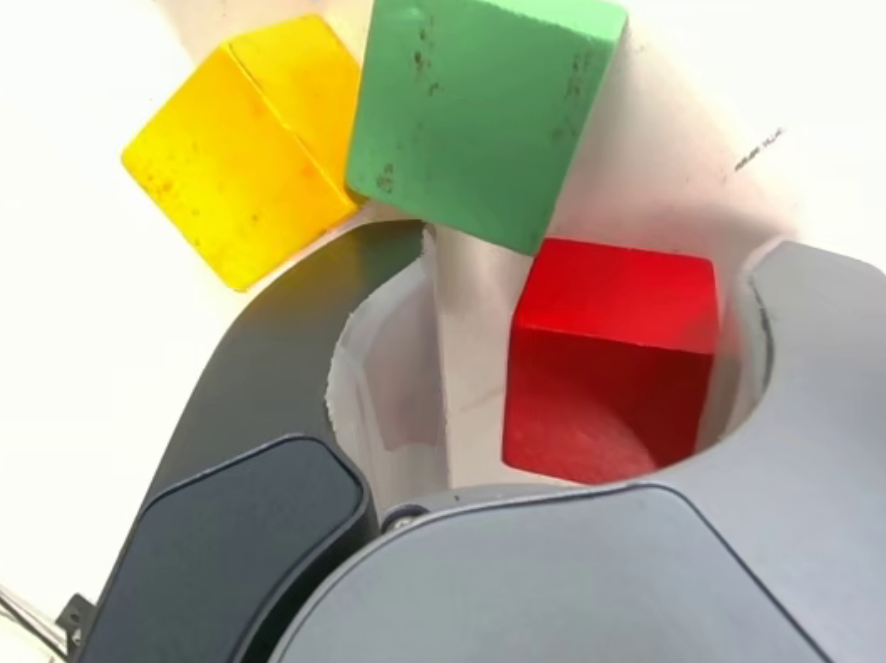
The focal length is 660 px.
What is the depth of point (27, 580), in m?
0.355
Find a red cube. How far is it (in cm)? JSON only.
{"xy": [610, 357], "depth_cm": 12.0}
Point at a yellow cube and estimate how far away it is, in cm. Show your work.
Position in the image: (242, 144)
Edges: (200, 66), (335, 223)
Apparent size = √((335 − 200)² + (223 − 66)²) = 207 px
Real size ≈ 3.9 cm
Depth = focal length × real size / apparent size = 660 × 3.9 / 207 = 12.4 cm
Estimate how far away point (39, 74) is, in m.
0.184
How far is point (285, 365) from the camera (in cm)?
8.6
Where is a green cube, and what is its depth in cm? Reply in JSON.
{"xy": [476, 94], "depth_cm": 11.0}
